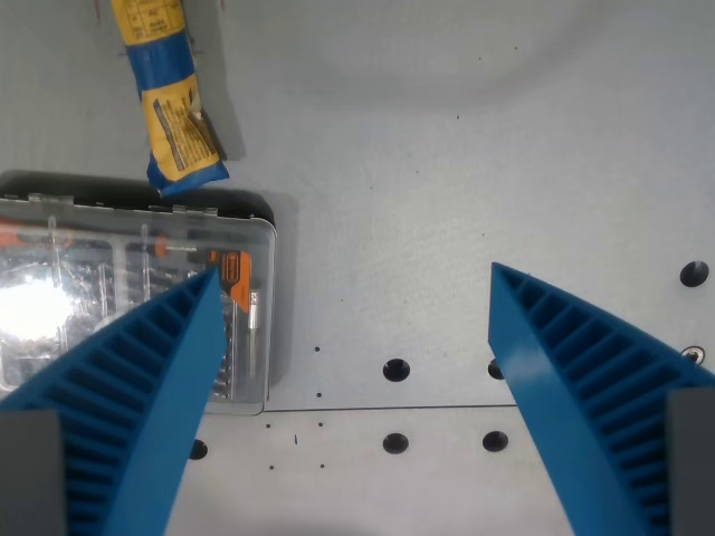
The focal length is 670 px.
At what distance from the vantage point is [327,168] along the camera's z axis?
1.282 feet

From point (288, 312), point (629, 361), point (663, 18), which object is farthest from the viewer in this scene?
point (288, 312)

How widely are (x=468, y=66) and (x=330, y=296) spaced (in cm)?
16.0

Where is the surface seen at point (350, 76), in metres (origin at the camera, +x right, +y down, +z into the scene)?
(-0.006, -0.109, 0.369)

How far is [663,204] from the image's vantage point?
40.4 centimetres

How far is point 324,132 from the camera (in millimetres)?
382

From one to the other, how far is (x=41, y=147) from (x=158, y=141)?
8.1cm

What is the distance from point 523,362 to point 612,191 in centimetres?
30.0

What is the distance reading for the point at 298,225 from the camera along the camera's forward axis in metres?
0.41

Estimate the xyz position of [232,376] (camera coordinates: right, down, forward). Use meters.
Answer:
(-0.080, 0.063, 0.421)

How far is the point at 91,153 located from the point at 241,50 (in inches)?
4.14

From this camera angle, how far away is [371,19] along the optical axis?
1.173 ft

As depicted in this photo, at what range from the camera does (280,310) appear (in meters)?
0.43

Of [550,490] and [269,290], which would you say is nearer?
[269,290]

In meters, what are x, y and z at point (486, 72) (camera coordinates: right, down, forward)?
(0.068, -0.111, 0.370)

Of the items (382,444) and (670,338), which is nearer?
(670,338)

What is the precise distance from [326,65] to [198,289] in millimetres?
255

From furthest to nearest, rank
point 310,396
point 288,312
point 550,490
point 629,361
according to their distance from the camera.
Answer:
point 550,490 → point 310,396 → point 288,312 → point 629,361

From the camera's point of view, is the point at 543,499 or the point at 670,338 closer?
the point at 670,338

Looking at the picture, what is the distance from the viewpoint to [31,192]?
1.295ft

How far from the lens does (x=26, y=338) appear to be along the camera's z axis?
40.8 cm

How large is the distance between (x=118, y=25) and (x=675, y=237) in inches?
13.13

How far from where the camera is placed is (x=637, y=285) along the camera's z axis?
426 millimetres
